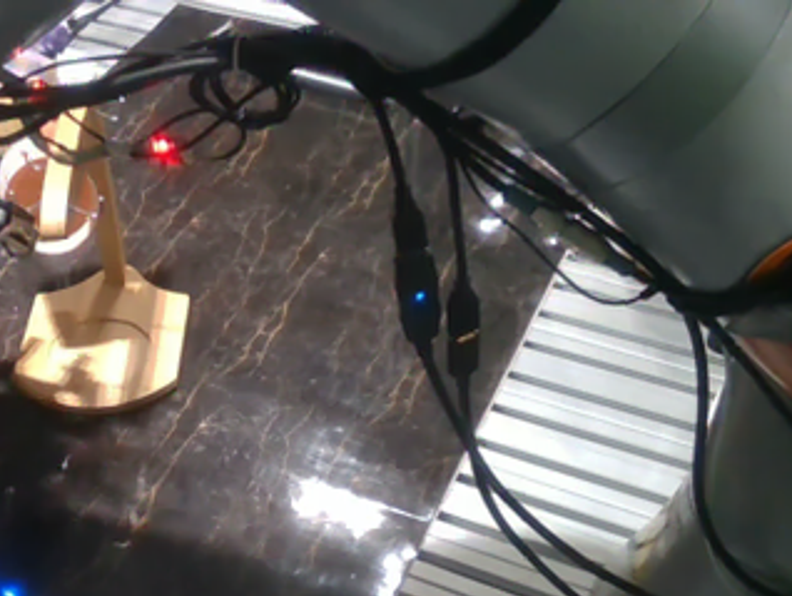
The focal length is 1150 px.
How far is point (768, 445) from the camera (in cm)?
65.7
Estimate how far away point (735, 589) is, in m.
0.67
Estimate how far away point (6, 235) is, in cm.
84.7
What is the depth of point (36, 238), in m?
0.93
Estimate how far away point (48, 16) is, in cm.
52.9
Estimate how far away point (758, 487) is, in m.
0.66
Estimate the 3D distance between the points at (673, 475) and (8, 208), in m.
0.50
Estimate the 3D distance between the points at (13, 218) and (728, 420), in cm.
51.4
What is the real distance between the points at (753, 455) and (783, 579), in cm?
7.2
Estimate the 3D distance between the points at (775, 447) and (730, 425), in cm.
2.8
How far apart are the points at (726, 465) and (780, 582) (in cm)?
7.3
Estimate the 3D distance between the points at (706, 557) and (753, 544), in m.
0.03
